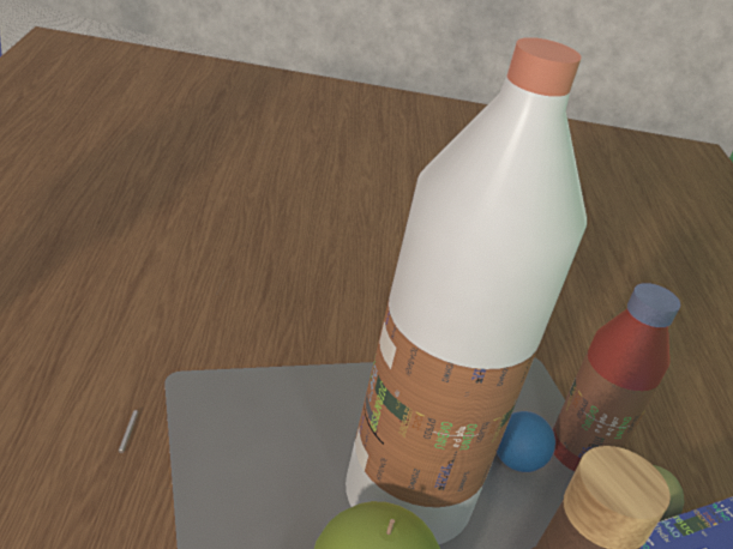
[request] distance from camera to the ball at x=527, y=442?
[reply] 0.542 metres.
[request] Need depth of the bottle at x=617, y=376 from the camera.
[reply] 0.524 metres.
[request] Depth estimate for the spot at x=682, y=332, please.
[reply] 0.747 metres.
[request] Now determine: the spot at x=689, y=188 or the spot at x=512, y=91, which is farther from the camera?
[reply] The spot at x=689, y=188.
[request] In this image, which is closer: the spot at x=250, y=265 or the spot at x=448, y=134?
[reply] The spot at x=250, y=265.
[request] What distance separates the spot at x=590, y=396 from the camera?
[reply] 0.543 metres.
